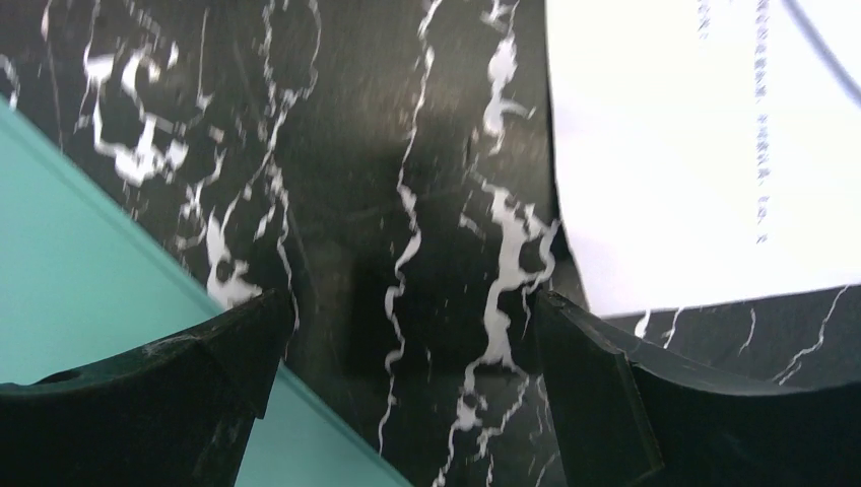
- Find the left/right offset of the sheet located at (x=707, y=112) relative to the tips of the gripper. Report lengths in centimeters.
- 9.7 centimeters right, approximately.
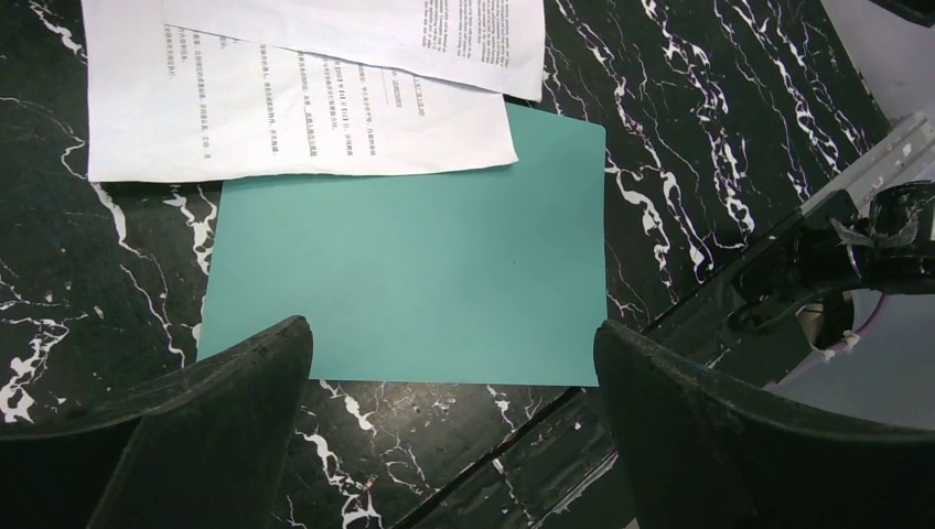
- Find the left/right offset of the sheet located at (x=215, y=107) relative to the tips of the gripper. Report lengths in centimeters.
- 16.8 centimeters left, approximately.
